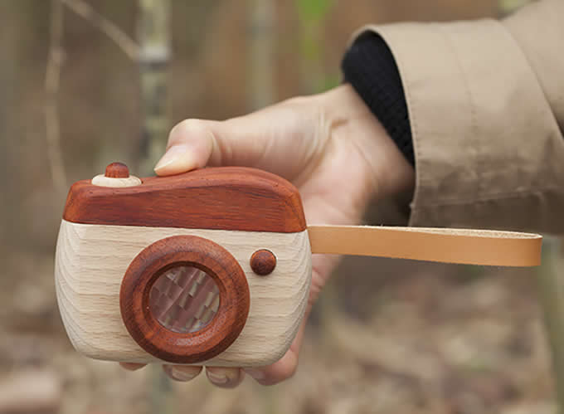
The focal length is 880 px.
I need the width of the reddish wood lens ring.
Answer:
1.8 inches
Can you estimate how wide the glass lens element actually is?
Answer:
1.1 inches
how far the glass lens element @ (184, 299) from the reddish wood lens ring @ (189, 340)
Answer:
0.8 inches
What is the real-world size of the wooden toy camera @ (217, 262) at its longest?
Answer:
7.1 inches
